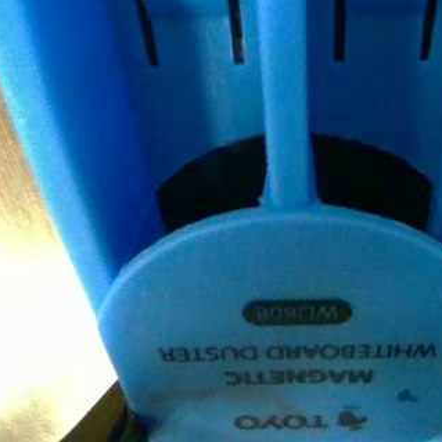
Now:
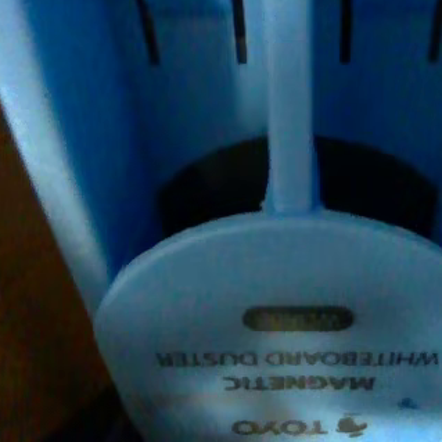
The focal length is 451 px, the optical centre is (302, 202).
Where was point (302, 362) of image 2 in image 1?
moved
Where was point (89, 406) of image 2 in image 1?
on the gripper
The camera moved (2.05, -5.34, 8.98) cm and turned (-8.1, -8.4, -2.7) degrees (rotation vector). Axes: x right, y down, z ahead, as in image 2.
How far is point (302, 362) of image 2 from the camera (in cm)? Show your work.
Match in image 1: it moved, so can't triangulate
Depth by eye ≈ 6.2 cm
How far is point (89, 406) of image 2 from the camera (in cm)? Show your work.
Match in image 1: it moves with the camera, so can't triangulate
Depth by eye ≈ 6.6 cm
